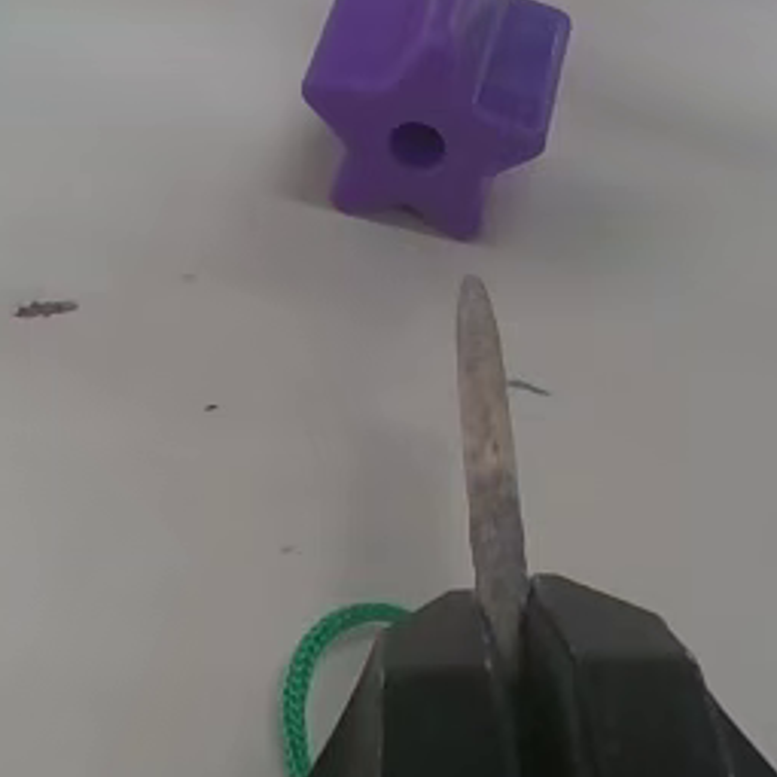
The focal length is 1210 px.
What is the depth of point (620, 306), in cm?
16.4
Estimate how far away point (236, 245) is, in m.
0.160
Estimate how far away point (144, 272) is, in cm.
15.5
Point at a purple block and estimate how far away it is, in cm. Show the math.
Position in the image: (437, 77)
Edge pixels: (317, 44), (555, 99)
Span in pixels = sqrt((555 - 317)^2 + (99 - 44)^2) = 244 px
True span ≈ 3.1 cm
Depth = focal length * true span / span in pixels = 1210 * 3.1 / 244 = 15.4 cm
